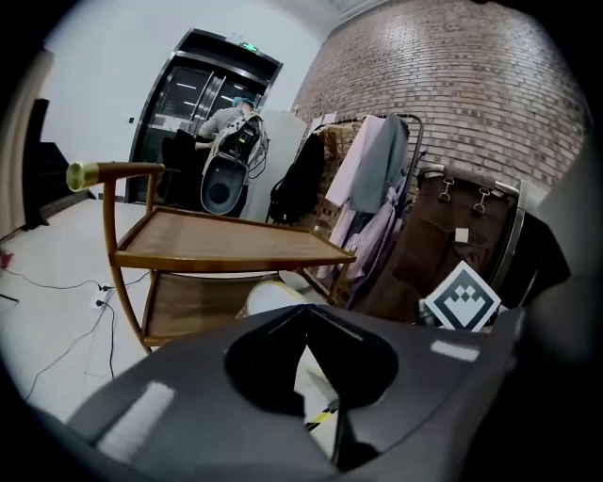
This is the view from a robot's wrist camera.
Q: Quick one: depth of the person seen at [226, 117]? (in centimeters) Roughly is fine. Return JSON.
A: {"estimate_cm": 88}
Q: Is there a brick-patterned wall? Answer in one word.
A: Yes
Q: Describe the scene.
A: A fisheye view shows a room with a pale floor, a white wall and a brick-patterned wall. A wooden two-tier trolley stands in front of a rack of hanging clothes, with a large brown fabric bag on a frame to the right. In the background, someone wearing a backpack-like rig stands near dark glass doors, and dark gripper parts fill the bottom of the view.
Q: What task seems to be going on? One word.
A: Unclear
